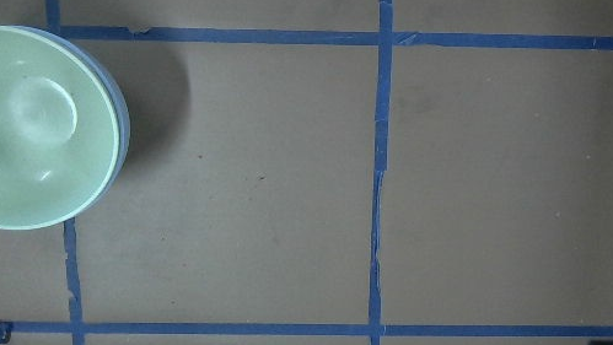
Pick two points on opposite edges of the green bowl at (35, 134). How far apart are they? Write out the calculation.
True span ≈ 12.9 cm
Opposite edges: (50, 33), (50, 225)
Span in the image = 225 - 33 = 192 px
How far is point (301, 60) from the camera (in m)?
0.43
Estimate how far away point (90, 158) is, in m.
0.42
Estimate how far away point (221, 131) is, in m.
0.44
